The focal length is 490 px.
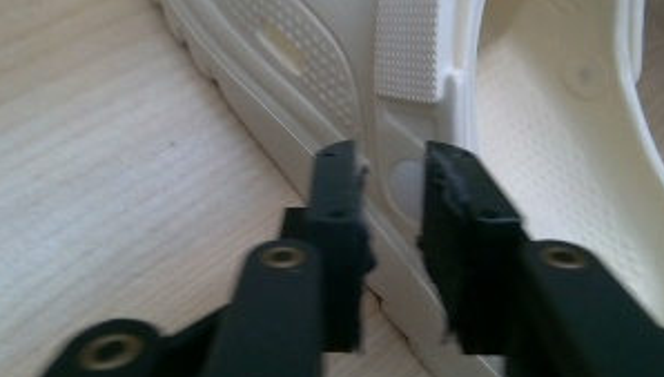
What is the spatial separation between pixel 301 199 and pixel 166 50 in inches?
2.69

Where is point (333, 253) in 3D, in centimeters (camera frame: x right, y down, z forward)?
(0.0, 1.0, 7.9)

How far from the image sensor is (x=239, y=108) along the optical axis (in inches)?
6.25

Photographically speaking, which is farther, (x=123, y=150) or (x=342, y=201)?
(x=123, y=150)

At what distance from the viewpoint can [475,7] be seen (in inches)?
3.87

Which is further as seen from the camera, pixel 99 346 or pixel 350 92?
pixel 350 92

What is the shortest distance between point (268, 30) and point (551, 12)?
9.0 cm

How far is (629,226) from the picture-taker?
151 millimetres

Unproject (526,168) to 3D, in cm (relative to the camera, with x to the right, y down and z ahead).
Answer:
(6.5, -0.7, 15.9)

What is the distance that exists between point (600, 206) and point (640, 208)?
1.2 cm

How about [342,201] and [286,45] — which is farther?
[286,45]

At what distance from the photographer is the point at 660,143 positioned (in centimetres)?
23.4

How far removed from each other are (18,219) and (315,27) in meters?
0.10

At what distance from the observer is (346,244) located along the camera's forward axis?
7.8 centimetres

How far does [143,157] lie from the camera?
0.15 metres

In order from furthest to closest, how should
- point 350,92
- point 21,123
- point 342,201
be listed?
point 21,123, point 350,92, point 342,201

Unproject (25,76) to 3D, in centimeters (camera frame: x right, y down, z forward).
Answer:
(-9.3, -3.4, 14.7)

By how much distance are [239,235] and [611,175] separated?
121 mm

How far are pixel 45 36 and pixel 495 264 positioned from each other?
15.1 centimetres

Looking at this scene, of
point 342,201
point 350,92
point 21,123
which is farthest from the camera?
point 21,123

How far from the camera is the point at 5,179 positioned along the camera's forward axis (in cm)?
13.7

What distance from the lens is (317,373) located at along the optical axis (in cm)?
5.6

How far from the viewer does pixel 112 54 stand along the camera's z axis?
15.7cm
